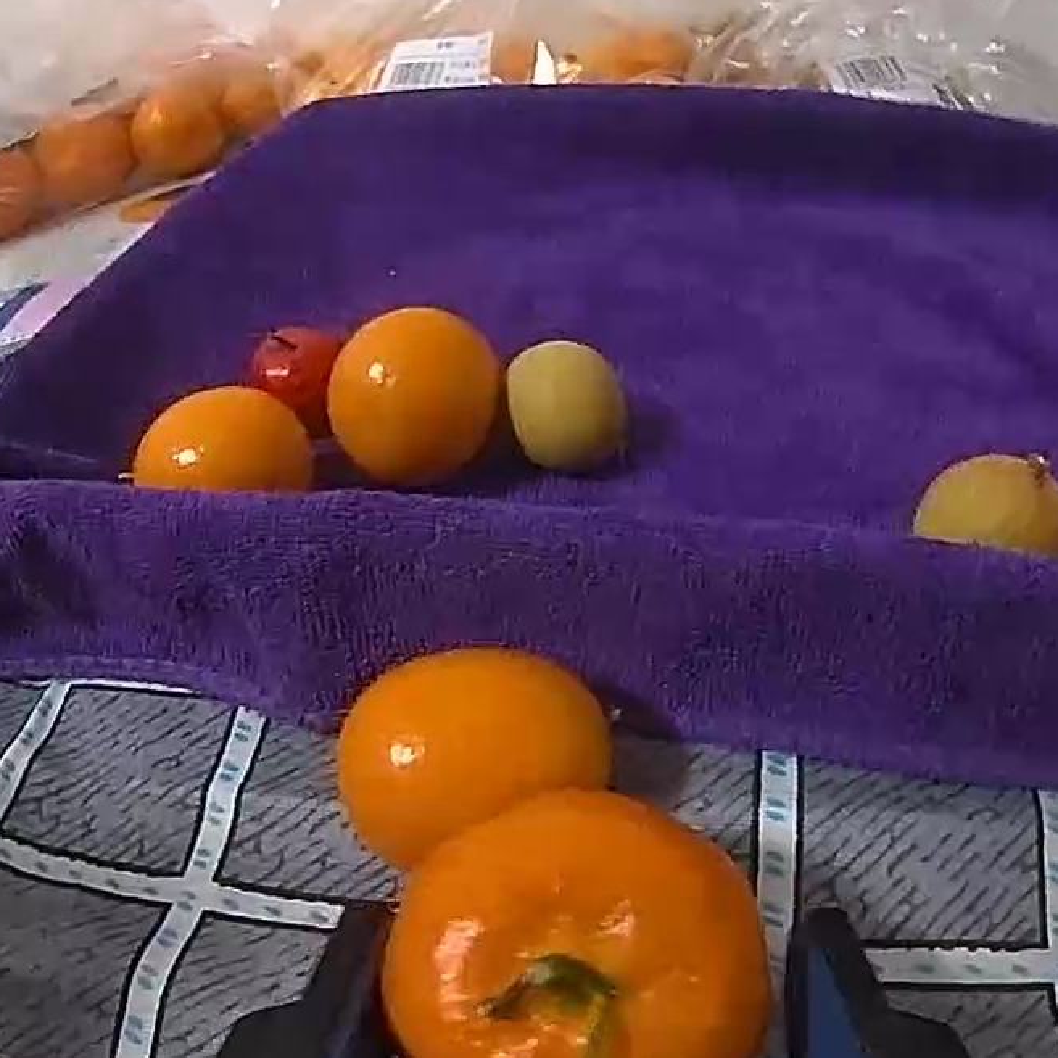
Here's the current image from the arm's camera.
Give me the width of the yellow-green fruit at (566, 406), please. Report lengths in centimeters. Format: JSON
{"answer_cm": 2.2}
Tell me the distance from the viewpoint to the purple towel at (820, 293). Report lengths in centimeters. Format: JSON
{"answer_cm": 23.1}
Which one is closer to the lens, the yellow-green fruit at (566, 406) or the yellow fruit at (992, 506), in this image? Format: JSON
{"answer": "yellow fruit"}
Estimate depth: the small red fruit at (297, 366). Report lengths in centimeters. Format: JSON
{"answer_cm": 19.1}
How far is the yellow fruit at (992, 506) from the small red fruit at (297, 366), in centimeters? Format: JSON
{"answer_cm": 13.7}
